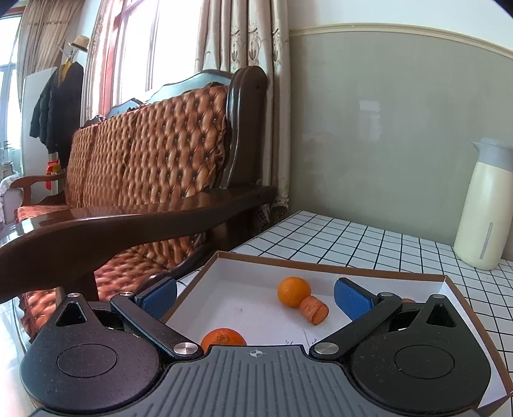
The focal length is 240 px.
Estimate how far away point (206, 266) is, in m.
0.291
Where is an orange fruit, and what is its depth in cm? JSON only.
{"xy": [292, 290], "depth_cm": 26.2}
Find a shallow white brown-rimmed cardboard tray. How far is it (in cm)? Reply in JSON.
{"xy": [232, 293], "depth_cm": 30.5}
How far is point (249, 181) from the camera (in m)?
0.637
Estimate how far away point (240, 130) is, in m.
0.561
